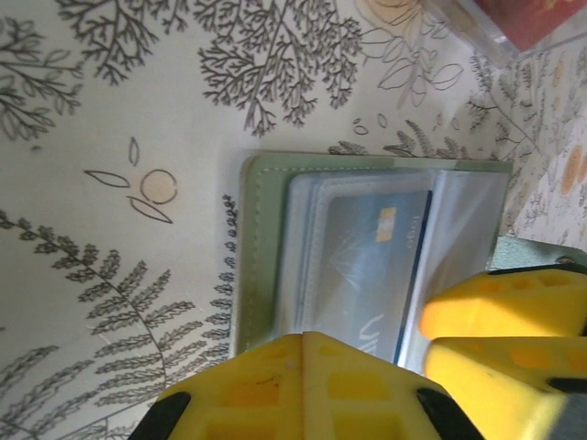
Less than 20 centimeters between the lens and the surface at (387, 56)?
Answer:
Yep
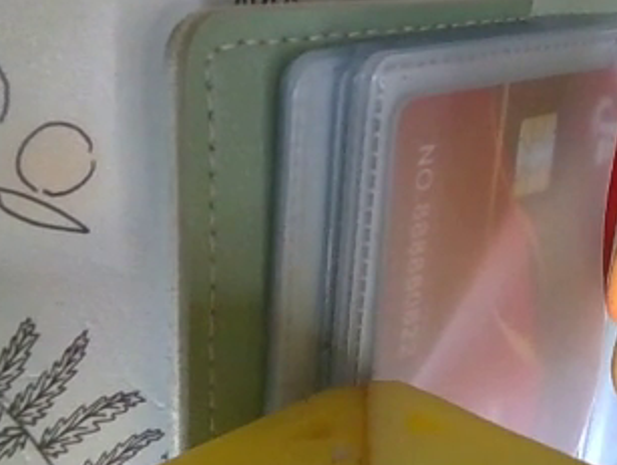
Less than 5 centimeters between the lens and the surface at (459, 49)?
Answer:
Nope
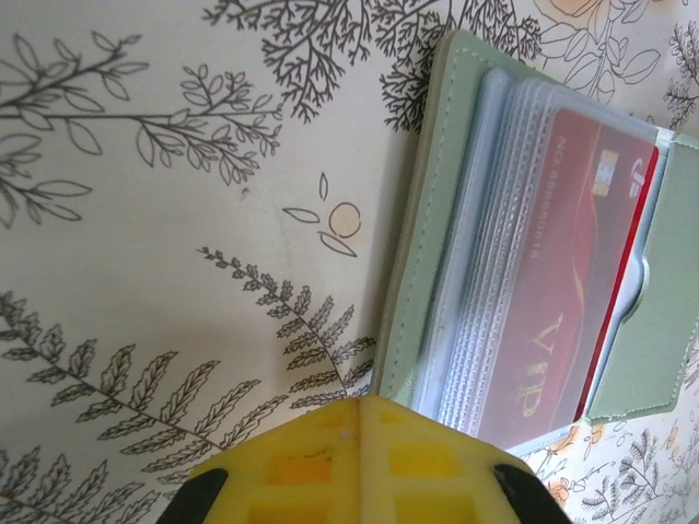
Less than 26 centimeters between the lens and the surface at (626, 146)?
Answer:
Yep
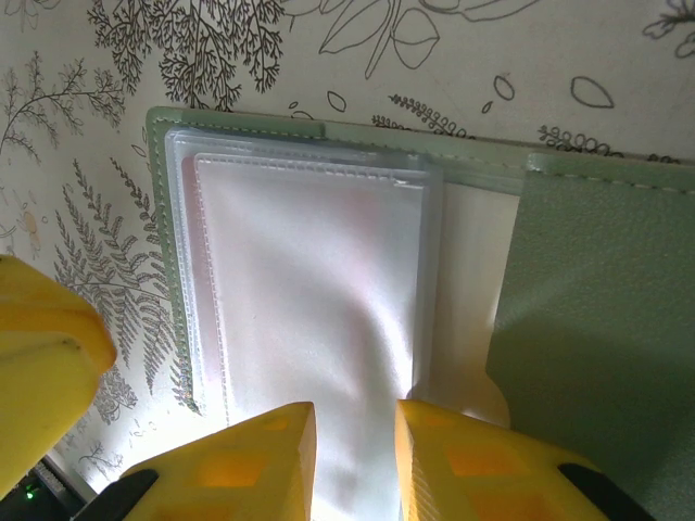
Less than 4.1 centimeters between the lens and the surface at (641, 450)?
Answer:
Nope
